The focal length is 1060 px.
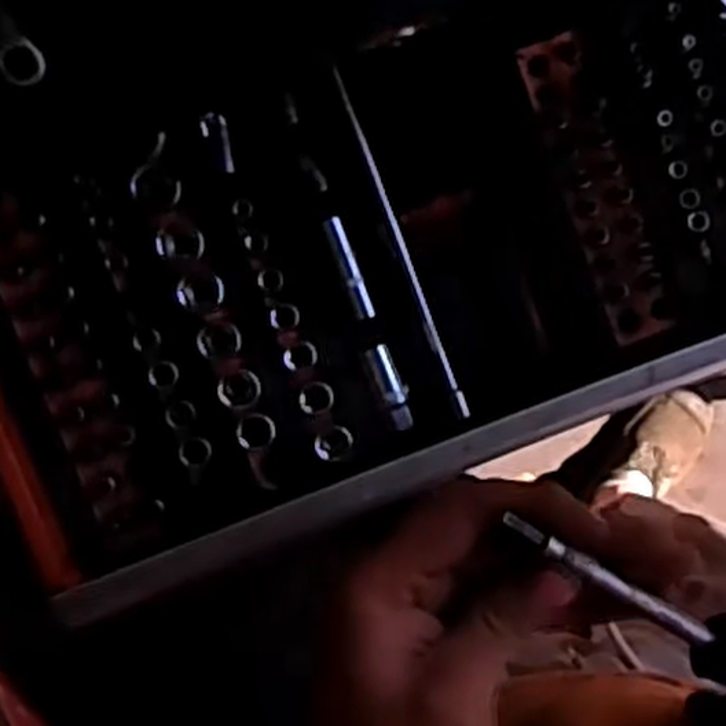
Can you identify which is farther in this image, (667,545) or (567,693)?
(567,693)

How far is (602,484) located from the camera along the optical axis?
4.150 ft

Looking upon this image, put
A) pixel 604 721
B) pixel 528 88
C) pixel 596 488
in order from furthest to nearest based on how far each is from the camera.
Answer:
pixel 596 488 > pixel 528 88 > pixel 604 721

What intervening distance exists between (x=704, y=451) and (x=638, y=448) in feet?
0.325

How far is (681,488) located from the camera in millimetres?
1298

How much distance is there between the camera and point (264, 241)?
63.7cm

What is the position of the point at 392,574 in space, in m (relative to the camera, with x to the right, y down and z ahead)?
(0.009, 0.065, 0.324)

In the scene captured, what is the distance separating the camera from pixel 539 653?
2.244 ft

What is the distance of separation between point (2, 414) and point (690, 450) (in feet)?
2.982

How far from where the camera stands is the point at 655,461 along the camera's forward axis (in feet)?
4.121

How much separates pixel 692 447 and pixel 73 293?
0.887 m

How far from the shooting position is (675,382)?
61.0cm

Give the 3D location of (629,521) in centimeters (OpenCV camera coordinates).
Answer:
(8.3, 5.0, 32.3)

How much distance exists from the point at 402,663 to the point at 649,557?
0.084 meters

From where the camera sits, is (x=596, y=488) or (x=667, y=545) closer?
(x=667, y=545)

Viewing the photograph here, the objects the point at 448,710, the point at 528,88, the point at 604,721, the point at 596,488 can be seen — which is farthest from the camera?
the point at 596,488

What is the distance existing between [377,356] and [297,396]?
0.177 feet

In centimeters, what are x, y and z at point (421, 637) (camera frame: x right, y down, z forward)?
(1.8, 8.5, 32.4)

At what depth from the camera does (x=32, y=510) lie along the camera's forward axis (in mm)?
631

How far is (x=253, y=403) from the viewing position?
64.1 cm

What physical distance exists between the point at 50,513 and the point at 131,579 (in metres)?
0.063

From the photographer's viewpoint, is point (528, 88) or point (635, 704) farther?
point (528, 88)

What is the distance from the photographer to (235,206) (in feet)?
2.085
